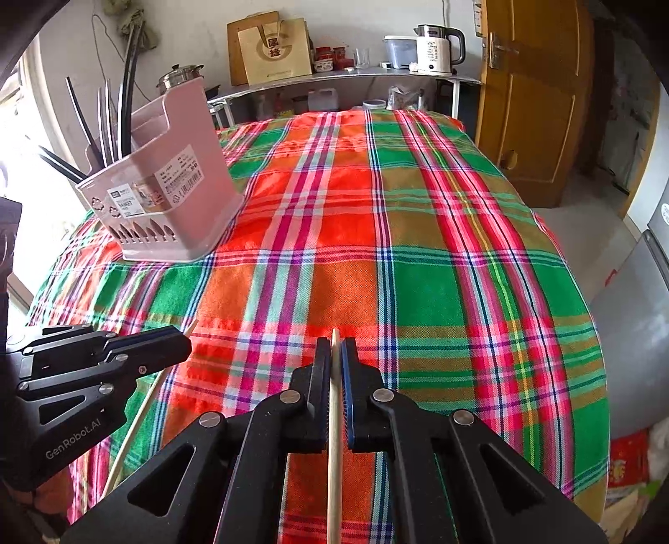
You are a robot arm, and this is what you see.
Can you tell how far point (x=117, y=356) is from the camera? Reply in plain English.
The photo places point (x=117, y=356) at a depth of 9.0 cm.
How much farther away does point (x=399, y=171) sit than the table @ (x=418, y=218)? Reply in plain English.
The difference in camera distance, point (x=399, y=171) minus the table @ (x=418, y=218), is 5.0 cm.
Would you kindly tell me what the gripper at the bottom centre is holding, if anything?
It is holding a thin, light-coloured stick, which looks like a chopstick, between its two black jaws.
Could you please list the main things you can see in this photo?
Checked tablecloth, pink holder with utensils, black grippers, sticks, kettle, pot, paper bag, door
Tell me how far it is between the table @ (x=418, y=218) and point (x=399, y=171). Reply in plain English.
The 3D distance between the table @ (x=418, y=218) and point (x=399, y=171) comes to 8.0 cm.
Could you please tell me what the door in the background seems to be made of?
The door seems to be made of brown wood.
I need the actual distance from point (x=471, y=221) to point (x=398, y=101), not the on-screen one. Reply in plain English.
Straight-line distance, point (x=471, y=221) to point (x=398, y=101): 126.1 cm.
